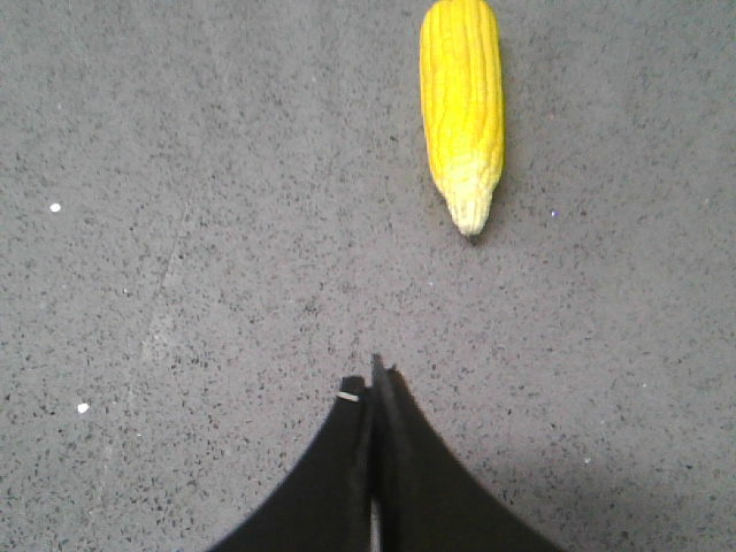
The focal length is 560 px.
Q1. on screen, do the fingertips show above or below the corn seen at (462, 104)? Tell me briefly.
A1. The fingertips appear below the corn seen at (462, 104) in the picture.

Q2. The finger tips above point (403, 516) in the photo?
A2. Yes.

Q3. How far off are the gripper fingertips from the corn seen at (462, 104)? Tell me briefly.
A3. About 0.247 m straight-line.

